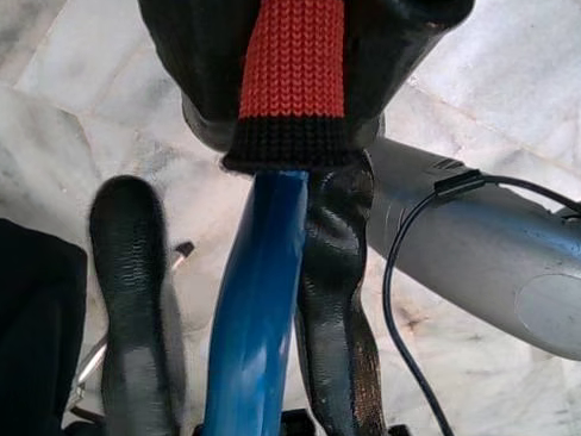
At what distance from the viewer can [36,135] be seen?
85.1cm

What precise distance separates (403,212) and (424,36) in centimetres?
26.8

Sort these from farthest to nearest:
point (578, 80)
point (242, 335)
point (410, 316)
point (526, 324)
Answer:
point (410, 316) > point (578, 80) > point (526, 324) > point (242, 335)

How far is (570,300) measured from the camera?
263mm

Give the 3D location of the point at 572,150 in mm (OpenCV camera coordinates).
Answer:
(604, -145, 1024)

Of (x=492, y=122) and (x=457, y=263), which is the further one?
(x=492, y=122)

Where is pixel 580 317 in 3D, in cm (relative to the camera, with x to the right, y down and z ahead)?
(15.8, 5.4, 26.2)

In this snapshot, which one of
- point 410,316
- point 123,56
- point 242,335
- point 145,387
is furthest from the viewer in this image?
point 410,316

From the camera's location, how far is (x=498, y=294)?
11.30 inches

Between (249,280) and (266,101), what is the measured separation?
0.028 meters

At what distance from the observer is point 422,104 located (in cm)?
91.8

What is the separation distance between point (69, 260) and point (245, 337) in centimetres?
84.3

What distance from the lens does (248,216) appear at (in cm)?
7.7

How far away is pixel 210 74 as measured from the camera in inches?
2.86

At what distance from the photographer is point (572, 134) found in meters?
1.002

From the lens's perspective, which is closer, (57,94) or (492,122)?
(57,94)

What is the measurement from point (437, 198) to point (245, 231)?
25.3 cm

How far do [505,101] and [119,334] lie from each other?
98.4 centimetres

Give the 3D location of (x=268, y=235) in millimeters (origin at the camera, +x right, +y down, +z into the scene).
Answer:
(-3, 3, 74)

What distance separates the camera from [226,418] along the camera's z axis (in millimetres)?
69

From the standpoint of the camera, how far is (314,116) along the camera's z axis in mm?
60

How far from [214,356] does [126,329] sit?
1.95 inches

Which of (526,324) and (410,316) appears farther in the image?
(410,316)
